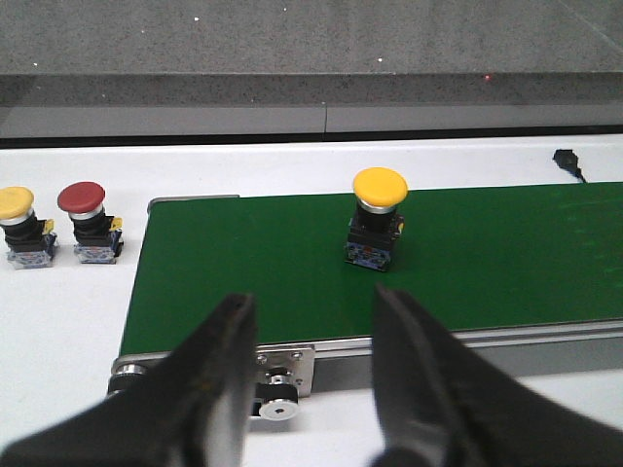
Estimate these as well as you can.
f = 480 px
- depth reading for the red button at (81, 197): 41.2 centimeters
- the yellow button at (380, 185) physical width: 3.7 centimeters
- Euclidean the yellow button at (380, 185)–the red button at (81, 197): 25.8 centimeters
